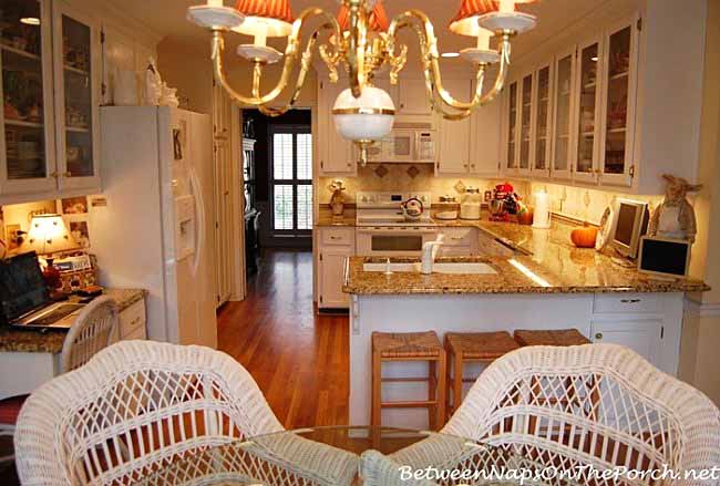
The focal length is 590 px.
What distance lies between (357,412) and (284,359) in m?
1.66

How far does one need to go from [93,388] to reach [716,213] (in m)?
3.06

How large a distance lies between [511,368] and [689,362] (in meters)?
2.00

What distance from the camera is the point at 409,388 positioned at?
3.11 meters

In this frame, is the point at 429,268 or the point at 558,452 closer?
the point at 558,452

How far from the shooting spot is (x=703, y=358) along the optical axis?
320 cm

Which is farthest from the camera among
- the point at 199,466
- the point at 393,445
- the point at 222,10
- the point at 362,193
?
the point at 362,193

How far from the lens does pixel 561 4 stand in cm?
350

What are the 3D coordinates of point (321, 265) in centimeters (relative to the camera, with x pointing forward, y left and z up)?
(585, 38, -22)

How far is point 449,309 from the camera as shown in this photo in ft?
10.2

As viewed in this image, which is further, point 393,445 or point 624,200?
point 624,200

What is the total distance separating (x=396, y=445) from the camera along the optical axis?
203cm

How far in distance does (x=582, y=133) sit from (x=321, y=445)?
3.07 metres

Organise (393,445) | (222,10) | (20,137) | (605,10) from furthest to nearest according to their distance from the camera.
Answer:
(605,10), (20,137), (393,445), (222,10)

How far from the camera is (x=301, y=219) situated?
10.4m

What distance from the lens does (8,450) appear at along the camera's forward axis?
302 cm

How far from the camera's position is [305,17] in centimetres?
144

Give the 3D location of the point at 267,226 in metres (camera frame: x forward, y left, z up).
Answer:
(10.39, 1.63, 0.29)

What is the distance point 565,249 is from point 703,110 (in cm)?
129

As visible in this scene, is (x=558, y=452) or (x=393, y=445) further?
(x=393, y=445)

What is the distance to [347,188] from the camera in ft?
20.9

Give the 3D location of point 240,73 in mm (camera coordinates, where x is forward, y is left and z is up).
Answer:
(6043, 1223, 1741)

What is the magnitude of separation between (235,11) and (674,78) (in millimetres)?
2832
